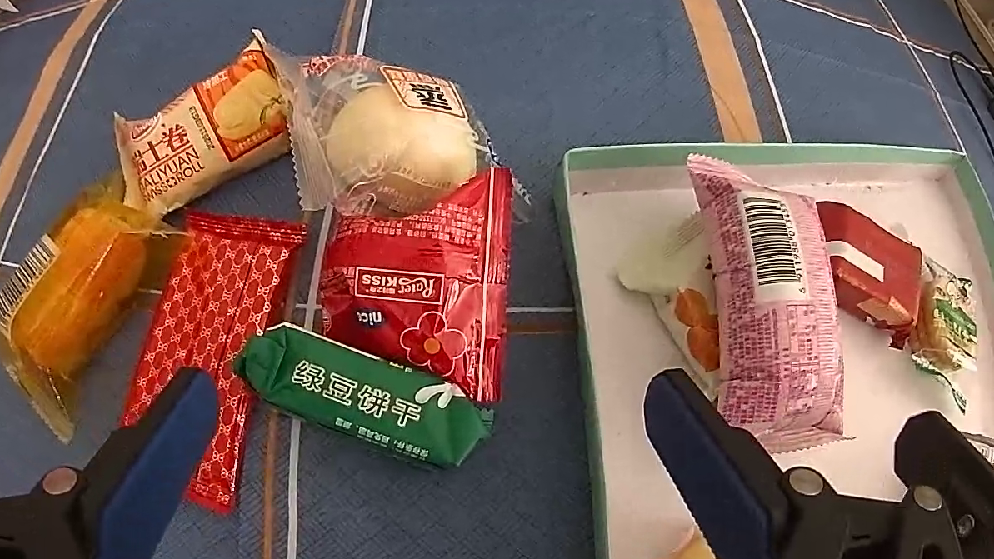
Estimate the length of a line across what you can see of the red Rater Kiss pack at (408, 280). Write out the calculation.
True size ~ 6.1 cm
Opposite edges: (321, 275), (507, 286)
Size in pixels = sqrt((507 - 321)**2 + (286 - 275)**2) = 186 px
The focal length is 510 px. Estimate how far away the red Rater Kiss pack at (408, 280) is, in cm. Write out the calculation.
Depth = focal length * true size / size in pixels = 510 * 6.1 / 186 = 16.7 cm
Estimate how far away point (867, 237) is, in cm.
16.7
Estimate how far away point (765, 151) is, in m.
0.19
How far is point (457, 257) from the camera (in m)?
0.16
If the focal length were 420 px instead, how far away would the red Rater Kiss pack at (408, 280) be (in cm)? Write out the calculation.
Depth = focal length * true size / size in pixels = 420 * 6.1 / 186 = 13.8 cm
